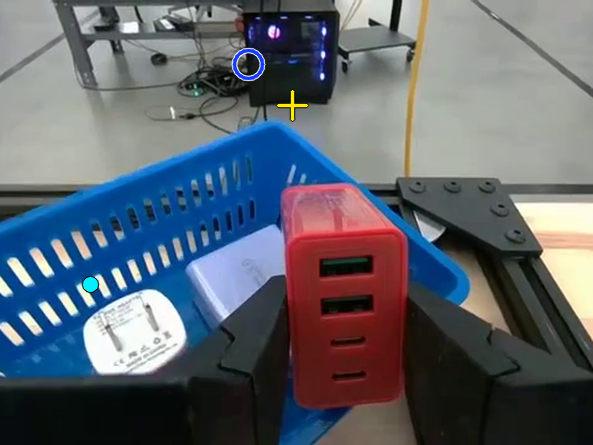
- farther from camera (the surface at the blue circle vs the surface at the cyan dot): the surface at the blue circle
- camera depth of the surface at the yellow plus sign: 7.2 ft
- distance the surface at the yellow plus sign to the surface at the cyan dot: 7.0 ft
